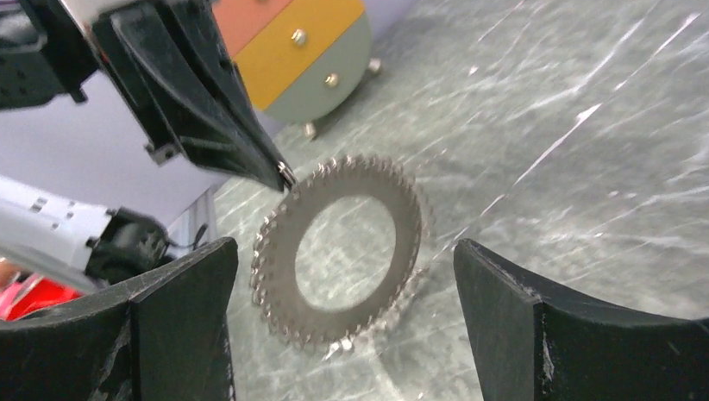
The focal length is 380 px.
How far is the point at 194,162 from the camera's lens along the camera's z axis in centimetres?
25.3

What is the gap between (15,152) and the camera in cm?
62.6

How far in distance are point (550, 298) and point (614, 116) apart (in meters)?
0.29

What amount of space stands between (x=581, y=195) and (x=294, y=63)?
41.8 cm

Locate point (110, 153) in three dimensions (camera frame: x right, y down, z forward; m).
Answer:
(-0.442, -0.086, 0.680)

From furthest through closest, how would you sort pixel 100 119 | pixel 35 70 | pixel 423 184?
pixel 100 119 → pixel 423 184 → pixel 35 70

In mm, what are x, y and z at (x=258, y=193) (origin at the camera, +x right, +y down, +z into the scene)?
(-160, -12, 624)

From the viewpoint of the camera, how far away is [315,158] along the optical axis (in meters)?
0.58

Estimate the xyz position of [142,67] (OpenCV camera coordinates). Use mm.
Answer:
(-118, -74, 208)

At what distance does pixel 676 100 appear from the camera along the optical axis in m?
0.28

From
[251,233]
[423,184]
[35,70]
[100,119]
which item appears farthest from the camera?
[100,119]

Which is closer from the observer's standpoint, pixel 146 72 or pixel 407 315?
pixel 146 72

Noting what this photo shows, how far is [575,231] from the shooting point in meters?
0.26

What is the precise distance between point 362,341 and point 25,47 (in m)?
0.33

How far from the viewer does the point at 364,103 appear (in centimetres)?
59.1

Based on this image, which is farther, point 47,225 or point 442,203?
point 47,225

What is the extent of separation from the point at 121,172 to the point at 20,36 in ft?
1.61

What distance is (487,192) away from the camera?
334 millimetres

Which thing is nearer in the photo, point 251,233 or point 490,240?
point 490,240

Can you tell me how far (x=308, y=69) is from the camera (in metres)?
0.56

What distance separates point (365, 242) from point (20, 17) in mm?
329

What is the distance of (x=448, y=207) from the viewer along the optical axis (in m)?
0.35

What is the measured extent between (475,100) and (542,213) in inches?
7.27
